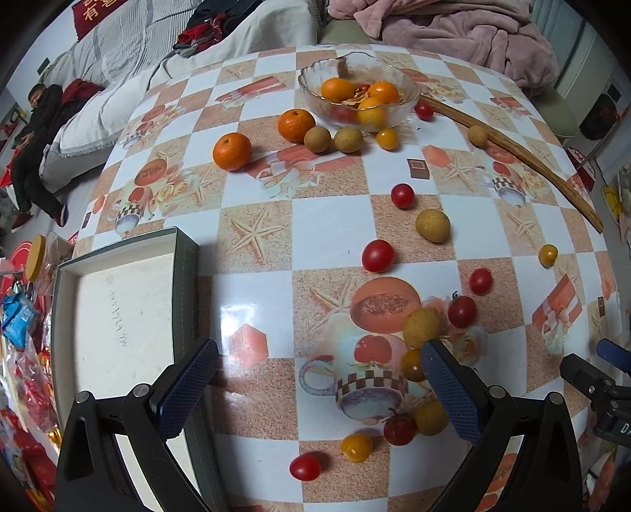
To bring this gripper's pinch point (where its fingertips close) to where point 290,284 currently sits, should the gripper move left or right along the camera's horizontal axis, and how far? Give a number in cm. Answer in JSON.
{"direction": "left", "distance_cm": 2.0}

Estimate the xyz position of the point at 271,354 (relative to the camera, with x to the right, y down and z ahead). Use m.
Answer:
(-0.033, 0.060, 0.162)

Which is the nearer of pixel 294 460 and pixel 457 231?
pixel 294 460

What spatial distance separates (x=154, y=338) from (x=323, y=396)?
0.473 ft

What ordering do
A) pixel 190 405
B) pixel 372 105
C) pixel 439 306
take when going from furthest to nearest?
pixel 372 105 > pixel 439 306 > pixel 190 405

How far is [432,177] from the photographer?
200 mm

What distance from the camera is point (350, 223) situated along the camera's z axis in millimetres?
190

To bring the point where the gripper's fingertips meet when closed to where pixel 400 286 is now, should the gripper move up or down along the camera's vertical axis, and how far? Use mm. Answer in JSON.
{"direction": "up", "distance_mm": 22}

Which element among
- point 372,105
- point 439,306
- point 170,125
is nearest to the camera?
point 439,306

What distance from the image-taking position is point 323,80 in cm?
22.5

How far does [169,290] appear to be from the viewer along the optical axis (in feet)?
0.584

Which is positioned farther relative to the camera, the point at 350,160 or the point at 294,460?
the point at 350,160

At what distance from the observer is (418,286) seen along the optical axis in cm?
17.0

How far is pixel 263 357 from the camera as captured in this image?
0.531ft

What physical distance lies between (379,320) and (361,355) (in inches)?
1.09

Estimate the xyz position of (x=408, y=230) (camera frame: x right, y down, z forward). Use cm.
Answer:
(7.3, -3.1, 18.5)

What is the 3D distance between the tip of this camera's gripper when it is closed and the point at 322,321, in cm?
3.7

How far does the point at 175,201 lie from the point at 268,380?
192 millimetres

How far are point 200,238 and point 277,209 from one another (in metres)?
0.073

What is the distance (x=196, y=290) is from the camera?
7.01 inches

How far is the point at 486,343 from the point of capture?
0.499ft

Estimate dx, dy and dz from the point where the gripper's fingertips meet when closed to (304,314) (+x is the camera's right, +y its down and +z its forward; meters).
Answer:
(-0.009, -0.003, 0.039)

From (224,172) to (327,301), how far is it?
163 millimetres

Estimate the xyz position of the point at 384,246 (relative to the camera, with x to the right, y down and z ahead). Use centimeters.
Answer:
(4.6, -1.6, 16.3)

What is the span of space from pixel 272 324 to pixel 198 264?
0.082 meters

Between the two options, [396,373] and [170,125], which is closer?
[396,373]

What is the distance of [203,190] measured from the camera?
212 mm
